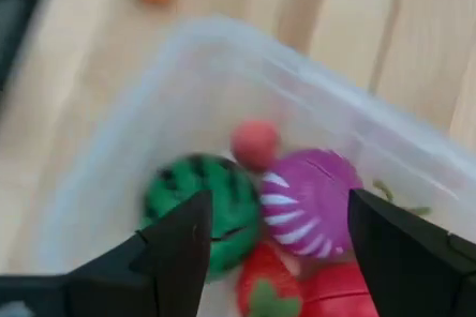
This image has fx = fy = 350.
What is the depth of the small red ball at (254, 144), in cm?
18.6
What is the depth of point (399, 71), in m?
0.204
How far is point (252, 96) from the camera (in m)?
0.210
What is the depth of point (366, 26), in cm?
21.1
